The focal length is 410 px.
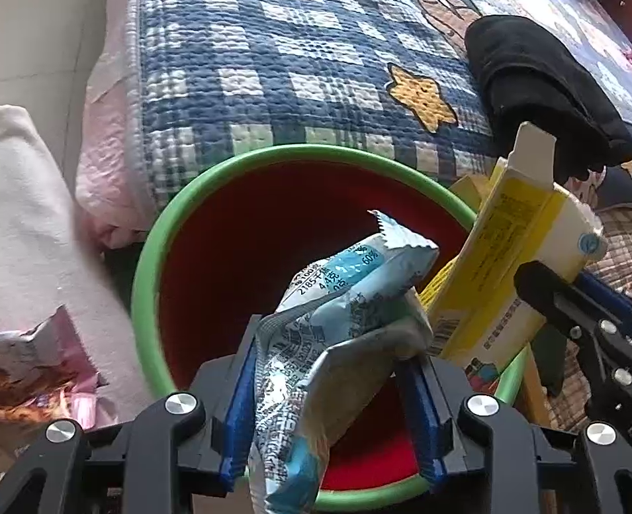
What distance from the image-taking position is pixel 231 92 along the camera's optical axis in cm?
29.8

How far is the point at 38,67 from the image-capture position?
753 mm

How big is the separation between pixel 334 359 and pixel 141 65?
300 millimetres

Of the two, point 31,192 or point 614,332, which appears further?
point 31,192

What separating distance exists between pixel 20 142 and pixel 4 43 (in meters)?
0.876

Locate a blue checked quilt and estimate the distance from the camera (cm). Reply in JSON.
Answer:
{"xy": [302, 2], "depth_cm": 40.1}

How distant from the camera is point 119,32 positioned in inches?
12.44

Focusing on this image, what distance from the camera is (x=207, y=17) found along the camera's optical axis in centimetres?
32.2

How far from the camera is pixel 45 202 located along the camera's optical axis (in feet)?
0.866

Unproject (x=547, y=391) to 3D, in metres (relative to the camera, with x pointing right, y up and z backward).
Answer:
(0.288, -0.175, -0.434)

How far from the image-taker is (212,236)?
28.9 cm

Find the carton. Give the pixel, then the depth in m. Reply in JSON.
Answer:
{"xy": [515, 260], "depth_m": 0.160}

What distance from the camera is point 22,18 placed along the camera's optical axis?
77.0 cm

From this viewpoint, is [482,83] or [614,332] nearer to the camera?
[614,332]

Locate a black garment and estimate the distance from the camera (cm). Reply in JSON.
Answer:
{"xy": [541, 88], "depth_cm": 37.8}

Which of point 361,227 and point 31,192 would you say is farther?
point 361,227

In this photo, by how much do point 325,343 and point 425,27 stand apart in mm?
531

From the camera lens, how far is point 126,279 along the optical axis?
29.1 cm

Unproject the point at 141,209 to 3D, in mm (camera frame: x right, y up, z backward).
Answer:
(-123, 32, -266)

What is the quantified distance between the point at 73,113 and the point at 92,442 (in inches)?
36.32
